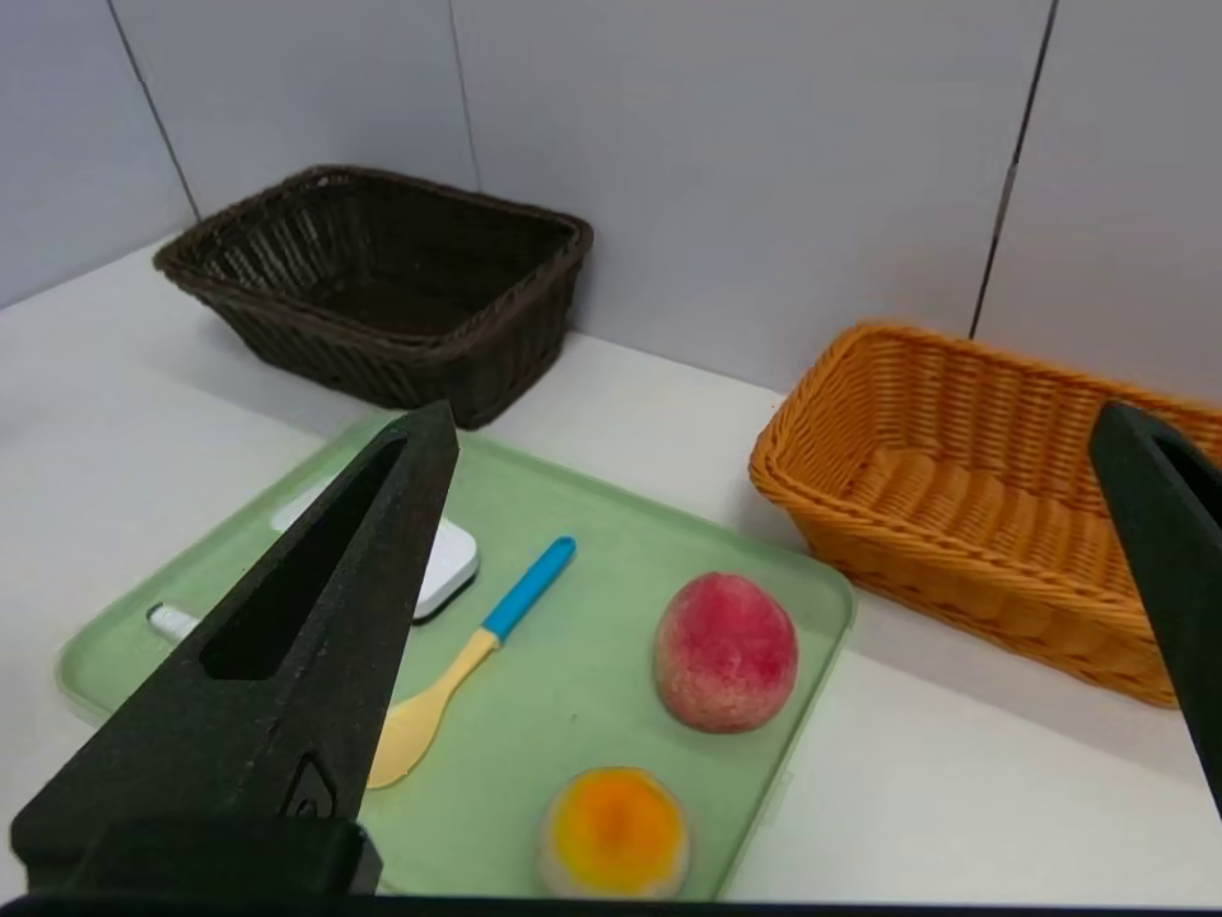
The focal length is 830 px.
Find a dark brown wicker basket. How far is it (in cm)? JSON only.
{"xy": [383, 278], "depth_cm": 74.2}
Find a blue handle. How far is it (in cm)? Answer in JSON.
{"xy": [519, 600], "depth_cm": 46.6}
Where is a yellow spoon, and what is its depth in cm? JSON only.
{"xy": [418, 715], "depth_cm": 42.2}
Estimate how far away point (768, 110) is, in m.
0.52
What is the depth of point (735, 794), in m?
0.40
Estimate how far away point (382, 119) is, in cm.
67.1
